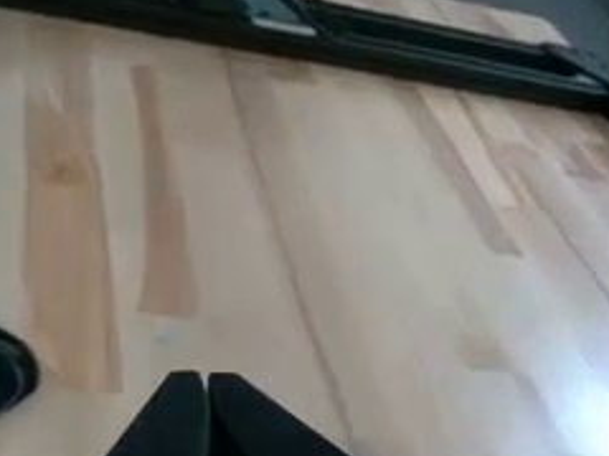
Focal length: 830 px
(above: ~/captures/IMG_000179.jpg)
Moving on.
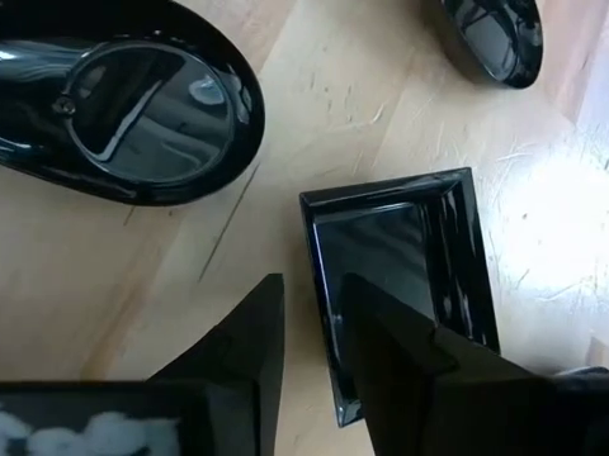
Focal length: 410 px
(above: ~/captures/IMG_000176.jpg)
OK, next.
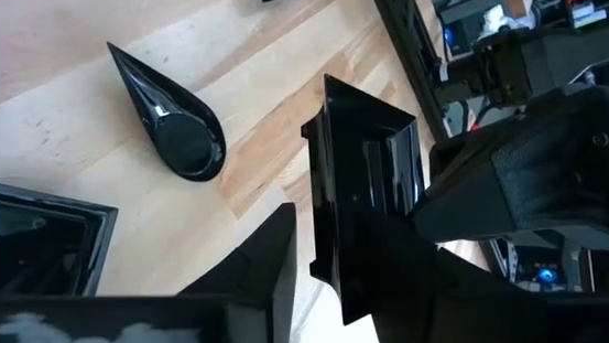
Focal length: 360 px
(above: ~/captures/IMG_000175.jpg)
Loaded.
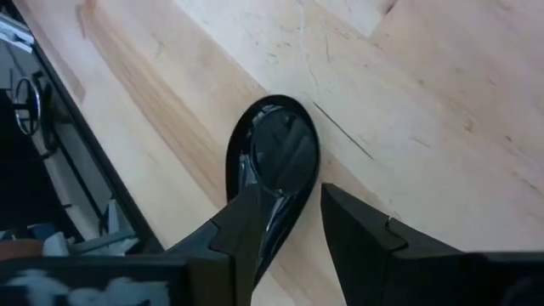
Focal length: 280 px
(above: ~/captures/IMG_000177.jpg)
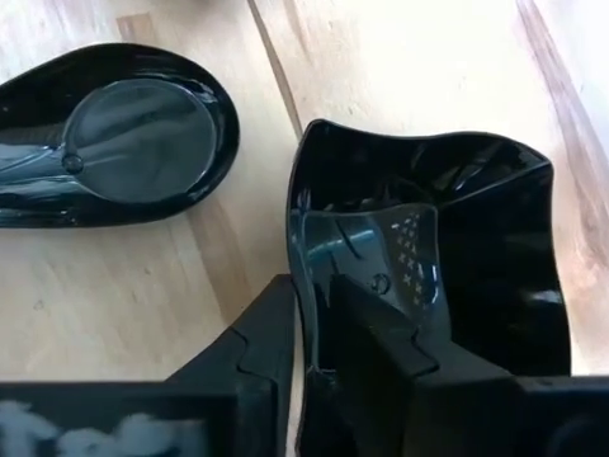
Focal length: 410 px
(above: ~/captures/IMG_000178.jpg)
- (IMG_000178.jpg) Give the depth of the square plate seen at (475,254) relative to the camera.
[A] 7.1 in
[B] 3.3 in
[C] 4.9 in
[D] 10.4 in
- C
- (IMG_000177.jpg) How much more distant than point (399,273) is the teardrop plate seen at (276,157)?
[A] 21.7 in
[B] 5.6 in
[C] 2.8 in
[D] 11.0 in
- C
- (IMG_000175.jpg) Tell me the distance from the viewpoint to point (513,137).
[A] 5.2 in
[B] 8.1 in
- A
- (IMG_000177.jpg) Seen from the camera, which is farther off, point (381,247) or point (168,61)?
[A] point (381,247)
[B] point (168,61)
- B
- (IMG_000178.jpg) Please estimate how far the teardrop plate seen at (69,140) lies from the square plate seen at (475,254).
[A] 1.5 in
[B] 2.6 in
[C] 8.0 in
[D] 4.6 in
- D
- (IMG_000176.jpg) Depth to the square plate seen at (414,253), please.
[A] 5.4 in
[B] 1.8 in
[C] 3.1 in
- A
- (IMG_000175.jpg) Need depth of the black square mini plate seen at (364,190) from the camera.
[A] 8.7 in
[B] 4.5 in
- B
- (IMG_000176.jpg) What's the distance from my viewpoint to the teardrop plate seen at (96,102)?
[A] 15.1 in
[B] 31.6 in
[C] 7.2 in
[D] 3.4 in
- D
